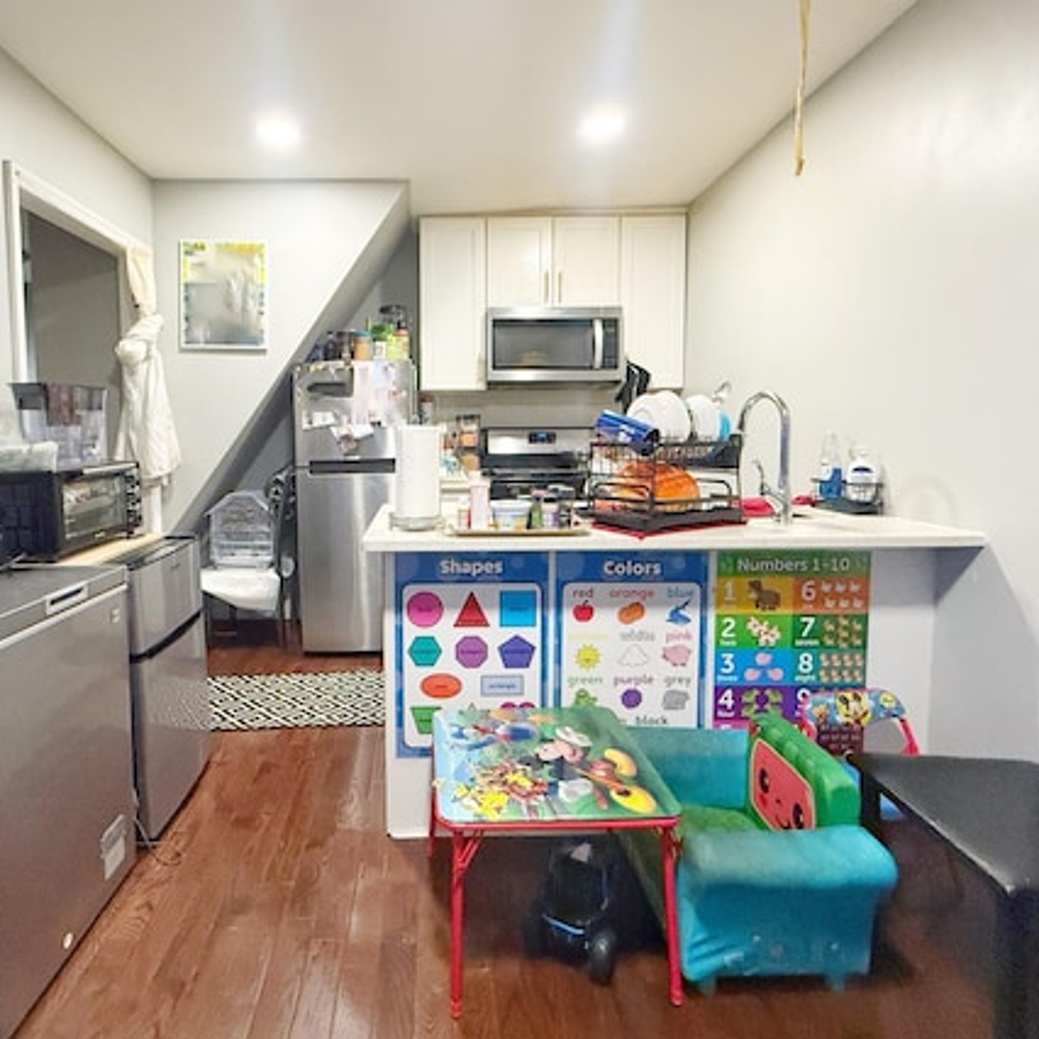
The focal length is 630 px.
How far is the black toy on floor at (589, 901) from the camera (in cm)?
144.0
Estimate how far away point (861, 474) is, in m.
1.99
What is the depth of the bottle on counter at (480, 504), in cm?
170.1
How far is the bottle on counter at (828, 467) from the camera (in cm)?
212.5
